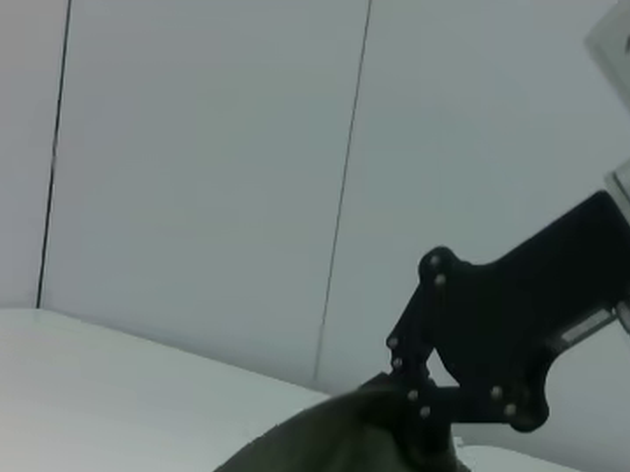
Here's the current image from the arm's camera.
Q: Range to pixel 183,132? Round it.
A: approx. 116 cm
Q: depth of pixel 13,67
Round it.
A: approx. 119 cm
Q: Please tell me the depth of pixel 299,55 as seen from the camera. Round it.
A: approx. 108 cm
